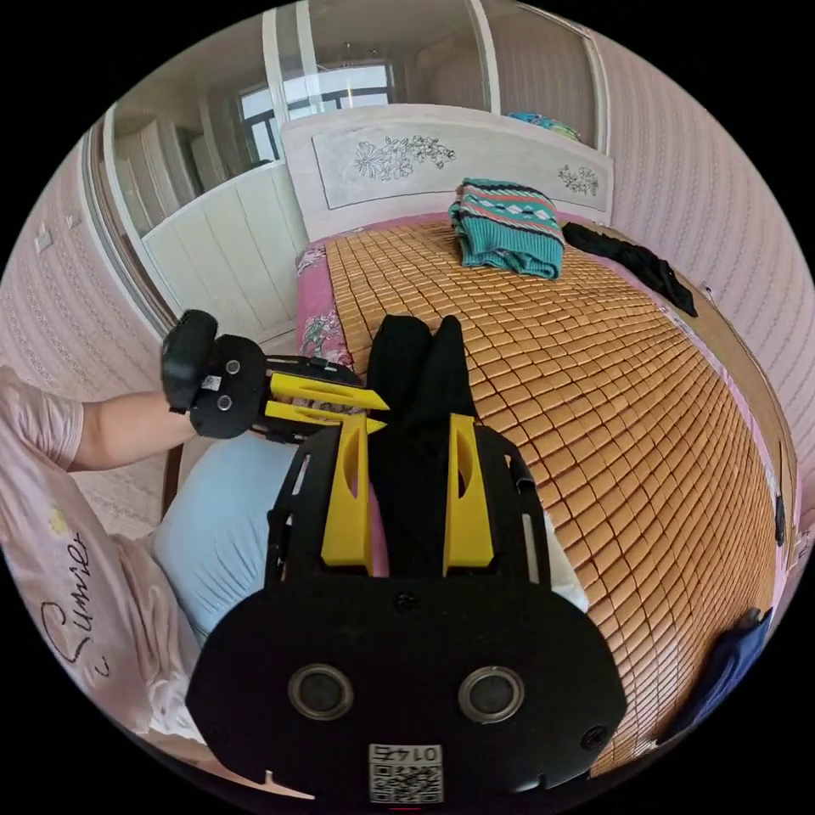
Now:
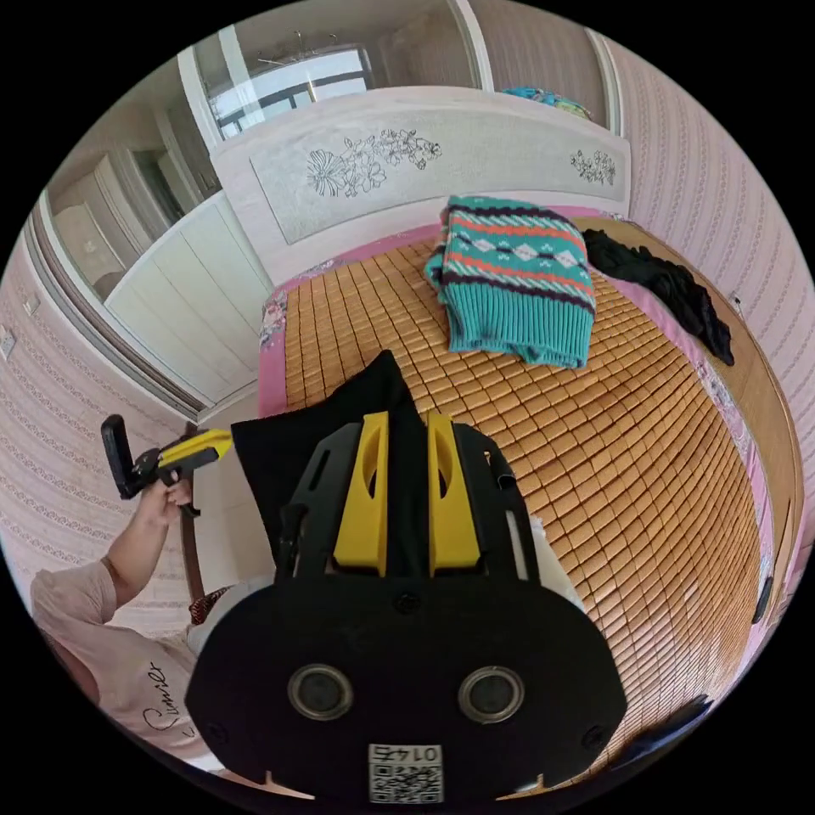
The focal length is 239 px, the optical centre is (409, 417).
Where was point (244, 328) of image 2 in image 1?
[266, 282]
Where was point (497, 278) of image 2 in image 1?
[496, 219]
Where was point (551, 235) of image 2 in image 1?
[531, 201]
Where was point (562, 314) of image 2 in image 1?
[539, 241]
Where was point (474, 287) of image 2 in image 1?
[481, 221]
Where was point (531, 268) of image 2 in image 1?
[518, 218]
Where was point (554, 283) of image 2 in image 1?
[534, 226]
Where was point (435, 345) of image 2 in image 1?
[451, 261]
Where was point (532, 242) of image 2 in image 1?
[519, 204]
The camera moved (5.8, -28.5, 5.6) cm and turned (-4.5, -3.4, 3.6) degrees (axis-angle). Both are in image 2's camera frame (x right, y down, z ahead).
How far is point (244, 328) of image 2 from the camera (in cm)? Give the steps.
In image 1: (266, 282)
Lens distortion: too large to triangulate
Depth by eye ~ 90.3 cm
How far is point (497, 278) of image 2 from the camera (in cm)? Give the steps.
In image 1: (496, 219)
Lens distortion: too large to triangulate
Depth by eye ~ 31.2 cm
